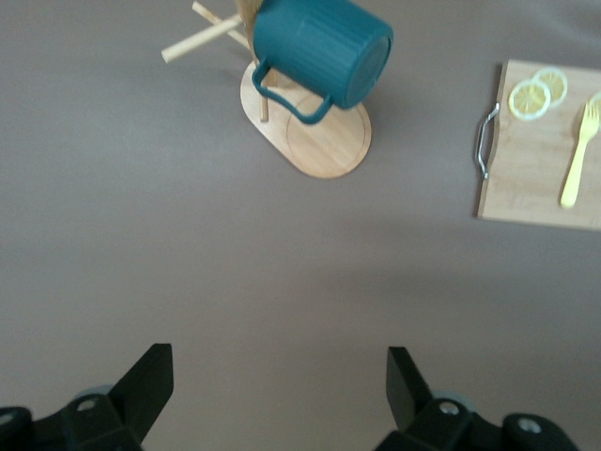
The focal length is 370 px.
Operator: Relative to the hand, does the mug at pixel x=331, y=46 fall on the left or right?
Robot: It's right for the mug at pixel x=331, y=46.
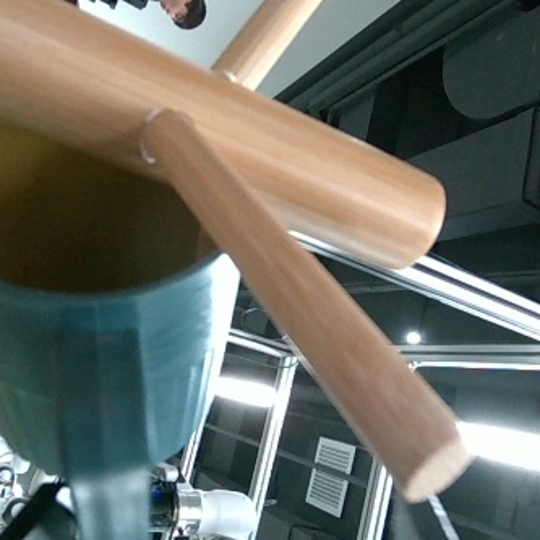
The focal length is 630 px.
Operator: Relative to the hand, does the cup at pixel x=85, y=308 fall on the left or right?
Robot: It's left for the cup at pixel x=85, y=308.
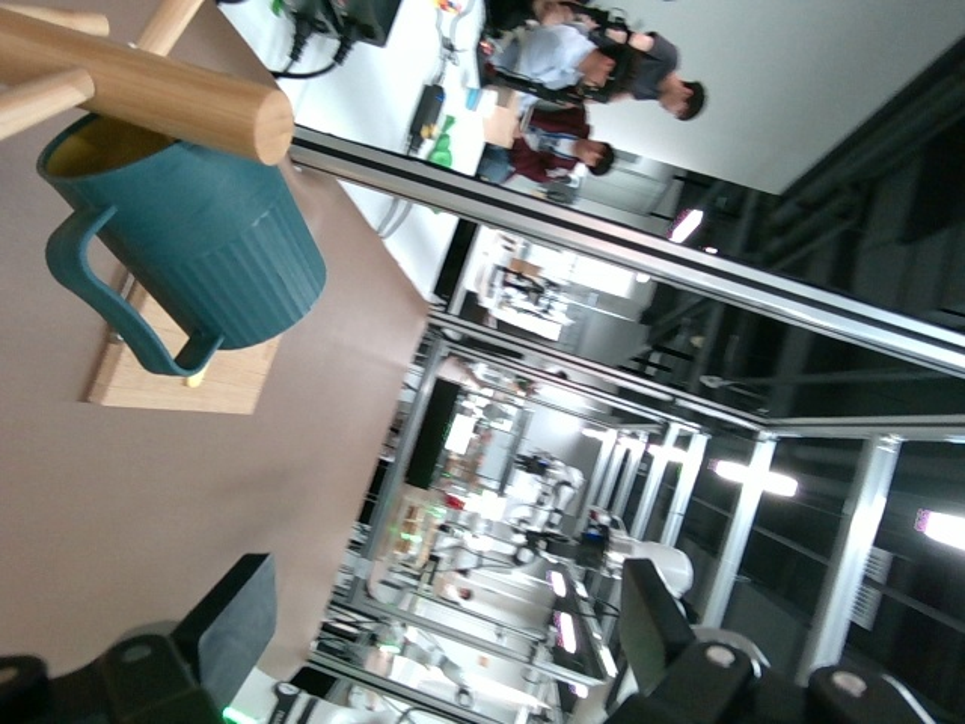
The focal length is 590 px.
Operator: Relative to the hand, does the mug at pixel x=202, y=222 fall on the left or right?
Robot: It's left for the mug at pixel x=202, y=222.
